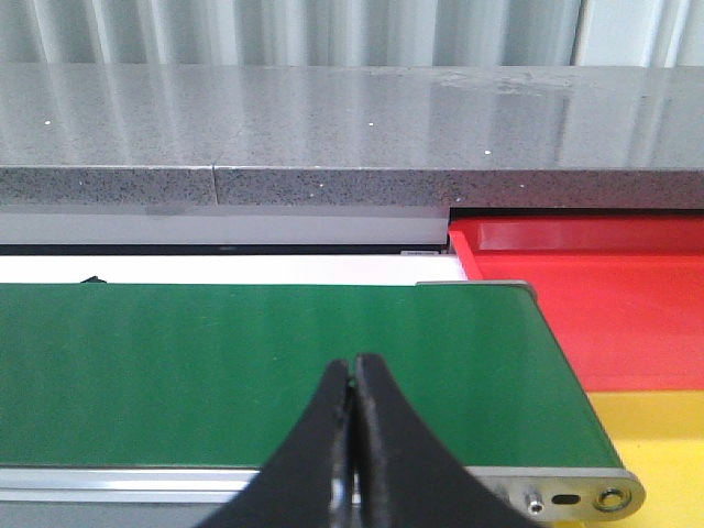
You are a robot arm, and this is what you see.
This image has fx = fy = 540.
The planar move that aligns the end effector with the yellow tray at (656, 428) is 18.2 centimetres to the right and 14.6 centimetres down.
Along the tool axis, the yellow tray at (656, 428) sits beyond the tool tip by 17.6 centimetres.
